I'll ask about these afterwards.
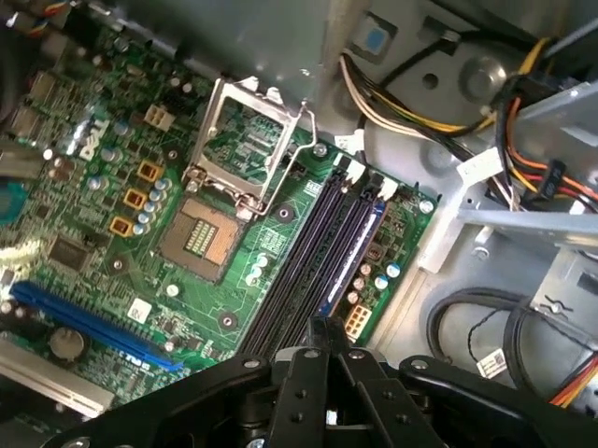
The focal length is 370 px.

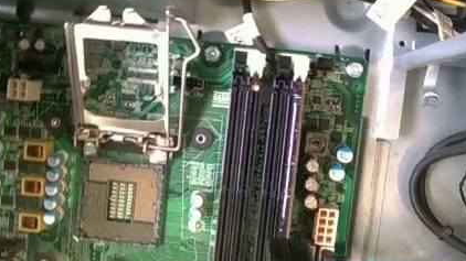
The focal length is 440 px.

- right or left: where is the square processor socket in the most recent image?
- left
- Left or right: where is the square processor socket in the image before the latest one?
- left
